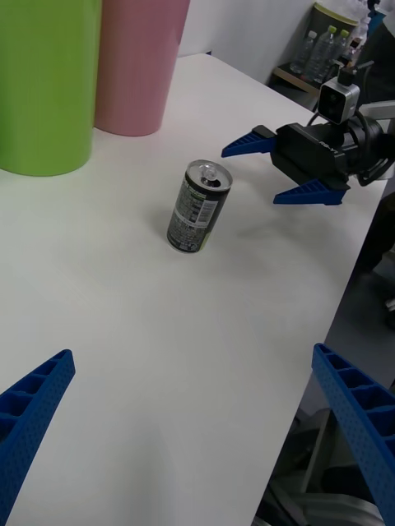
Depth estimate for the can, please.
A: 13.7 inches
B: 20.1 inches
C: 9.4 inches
A
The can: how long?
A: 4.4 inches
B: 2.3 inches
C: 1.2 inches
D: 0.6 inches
A
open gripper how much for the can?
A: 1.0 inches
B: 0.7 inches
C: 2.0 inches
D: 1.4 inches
C
